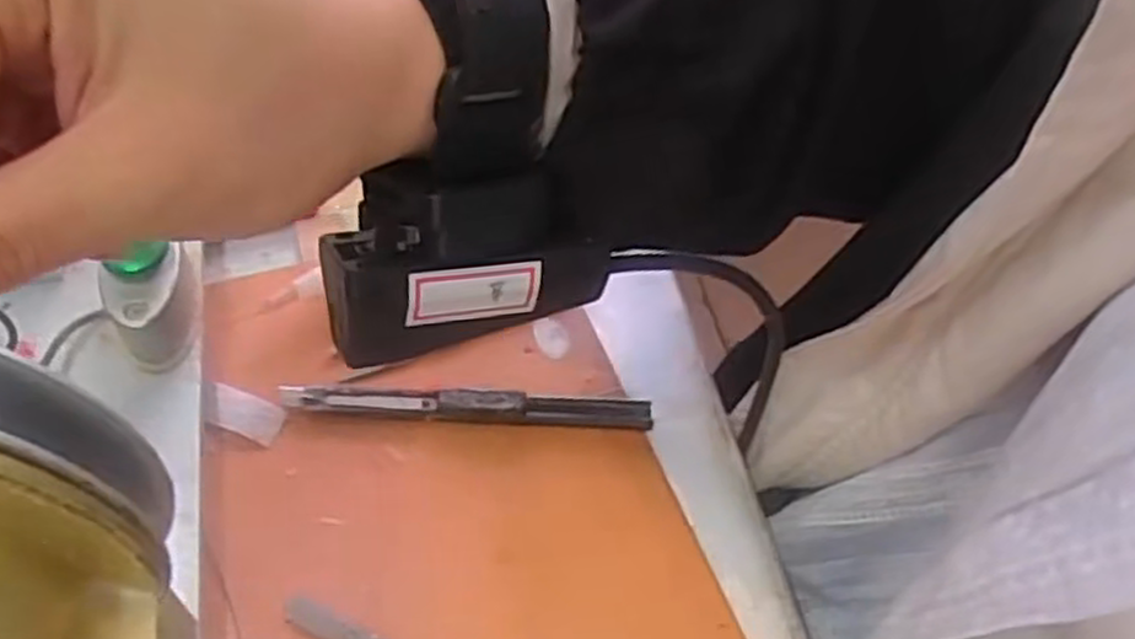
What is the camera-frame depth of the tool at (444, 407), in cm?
33.3
